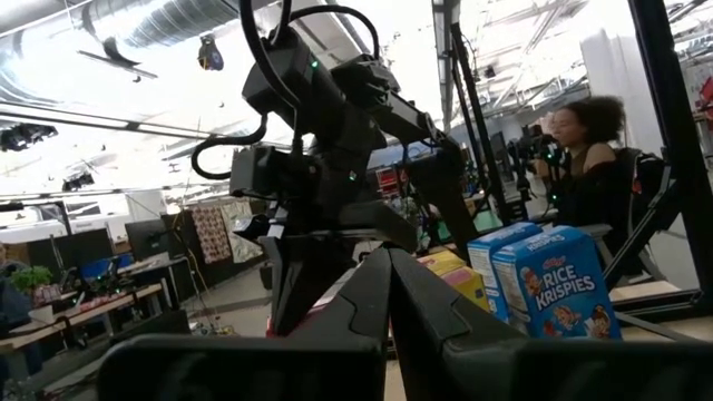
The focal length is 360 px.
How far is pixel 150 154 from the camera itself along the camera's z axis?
5301mm

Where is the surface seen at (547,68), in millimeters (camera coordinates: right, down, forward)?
(2584, -1851, 4904)

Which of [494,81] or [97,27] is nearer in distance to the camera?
[97,27]

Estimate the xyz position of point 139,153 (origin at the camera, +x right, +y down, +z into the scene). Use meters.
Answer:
(-3.184, -0.733, 5.203)

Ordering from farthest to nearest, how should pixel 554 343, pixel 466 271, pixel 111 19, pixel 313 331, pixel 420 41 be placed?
pixel 420 41, pixel 111 19, pixel 466 271, pixel 313 331, pixel 554 343

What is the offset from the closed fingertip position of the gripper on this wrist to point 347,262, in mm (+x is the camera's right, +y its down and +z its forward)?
(-20, 30, 190)

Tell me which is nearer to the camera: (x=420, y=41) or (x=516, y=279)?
(x=516, y=279)

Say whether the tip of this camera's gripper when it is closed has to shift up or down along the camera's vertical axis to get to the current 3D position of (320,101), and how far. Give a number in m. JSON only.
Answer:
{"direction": "up", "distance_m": 0.102}

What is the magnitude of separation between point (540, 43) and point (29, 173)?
22.333 feet

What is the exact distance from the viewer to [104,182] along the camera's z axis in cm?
495.5

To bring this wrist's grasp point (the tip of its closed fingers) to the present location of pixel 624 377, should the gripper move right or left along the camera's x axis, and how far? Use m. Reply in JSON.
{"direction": "right", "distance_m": 0.017}

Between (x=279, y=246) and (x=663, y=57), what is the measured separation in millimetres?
691

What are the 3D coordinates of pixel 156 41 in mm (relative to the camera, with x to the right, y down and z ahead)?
(-1520, -1215, 2683)

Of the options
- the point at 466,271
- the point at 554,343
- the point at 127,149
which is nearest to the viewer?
the point at 554,343

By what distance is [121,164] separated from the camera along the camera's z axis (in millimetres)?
5076

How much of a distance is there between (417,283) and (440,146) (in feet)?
1.63

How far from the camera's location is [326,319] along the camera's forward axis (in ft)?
0.21

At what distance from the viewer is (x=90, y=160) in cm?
482.4

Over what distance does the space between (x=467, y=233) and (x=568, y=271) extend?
317 mm

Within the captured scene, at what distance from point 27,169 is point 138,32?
316.4 cm

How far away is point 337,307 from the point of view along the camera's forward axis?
6.8 cm

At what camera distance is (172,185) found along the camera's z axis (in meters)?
5.46

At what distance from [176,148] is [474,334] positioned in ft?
20.25

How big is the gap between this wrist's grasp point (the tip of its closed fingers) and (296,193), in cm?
19.0

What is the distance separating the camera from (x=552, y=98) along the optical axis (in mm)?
4944

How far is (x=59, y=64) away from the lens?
2927 mm
